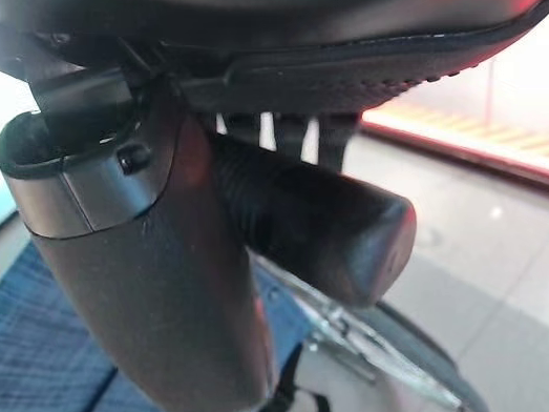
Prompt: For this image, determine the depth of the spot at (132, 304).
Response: That's 0.07 meters.

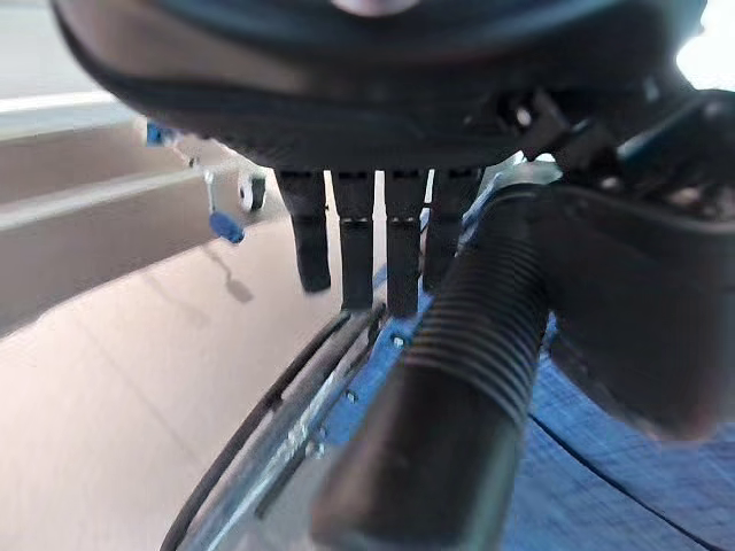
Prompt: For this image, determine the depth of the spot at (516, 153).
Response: That's 0.07 meters.

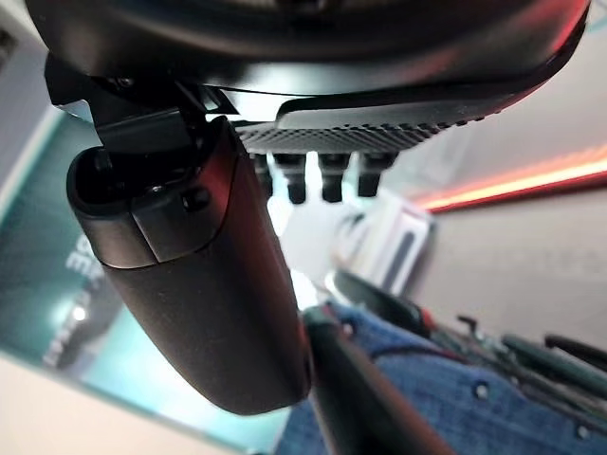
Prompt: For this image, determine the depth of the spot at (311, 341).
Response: That's 0.08 meters.

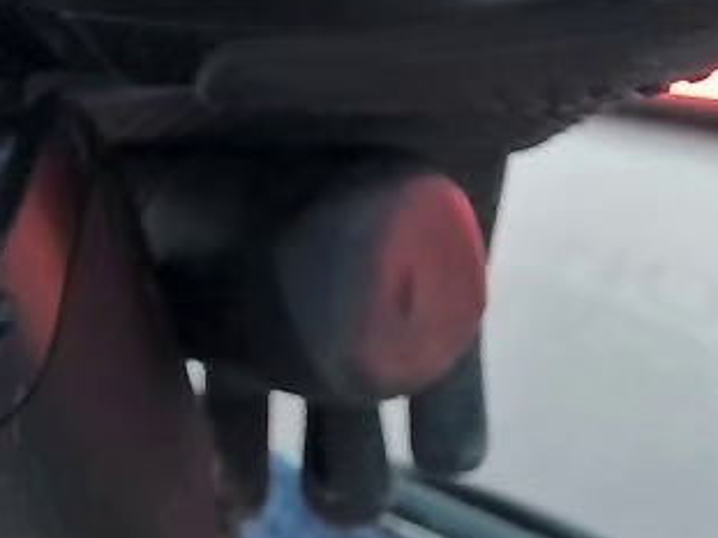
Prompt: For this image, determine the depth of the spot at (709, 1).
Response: That's 0.06 meters.

